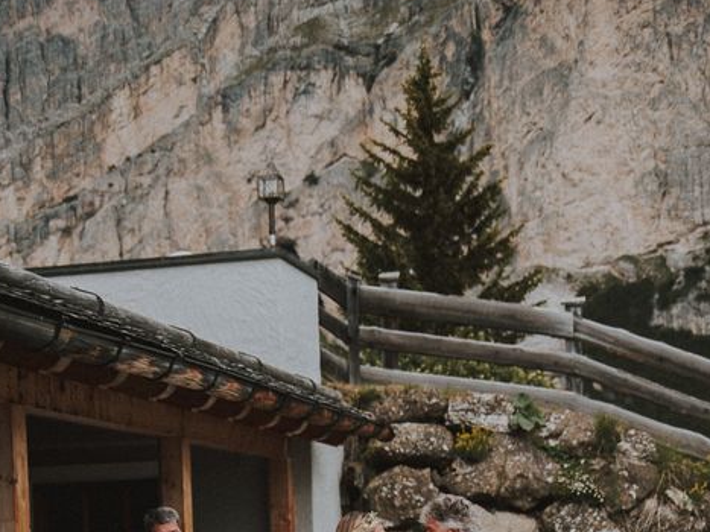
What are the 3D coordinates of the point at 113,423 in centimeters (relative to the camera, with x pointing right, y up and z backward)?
(-99, -64, -548)

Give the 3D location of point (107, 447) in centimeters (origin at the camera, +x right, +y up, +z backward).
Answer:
(-152, -111, -821)

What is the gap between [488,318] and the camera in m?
9.51

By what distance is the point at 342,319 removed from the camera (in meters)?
9.61

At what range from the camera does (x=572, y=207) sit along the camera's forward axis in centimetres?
6874

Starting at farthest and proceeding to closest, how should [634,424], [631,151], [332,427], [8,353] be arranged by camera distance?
1. [631,151]
2. [634,424]
3. [332,427]
4. [8,353]

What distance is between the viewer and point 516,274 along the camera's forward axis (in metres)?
66.4

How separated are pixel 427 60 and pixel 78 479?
22.0 metres

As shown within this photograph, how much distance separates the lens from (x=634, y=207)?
2653 inches

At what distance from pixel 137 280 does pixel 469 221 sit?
19.1 m

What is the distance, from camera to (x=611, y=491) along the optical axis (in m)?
8.52

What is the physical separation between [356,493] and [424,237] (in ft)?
57.6

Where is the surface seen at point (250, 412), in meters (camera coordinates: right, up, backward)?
(-0.50, -0.70, -6.39)

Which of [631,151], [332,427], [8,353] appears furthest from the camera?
[631,151]

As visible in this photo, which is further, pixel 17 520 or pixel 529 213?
pixel 529 213

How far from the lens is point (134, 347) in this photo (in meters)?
4.77

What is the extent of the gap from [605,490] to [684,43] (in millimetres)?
63042

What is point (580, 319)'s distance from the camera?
9.50 meters

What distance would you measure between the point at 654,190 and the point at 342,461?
199ft

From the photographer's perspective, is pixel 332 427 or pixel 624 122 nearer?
pixel 332 427

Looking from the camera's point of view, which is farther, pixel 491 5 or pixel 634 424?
pixel 491 5

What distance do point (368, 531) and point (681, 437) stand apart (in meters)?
4.95

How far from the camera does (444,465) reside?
8633mm
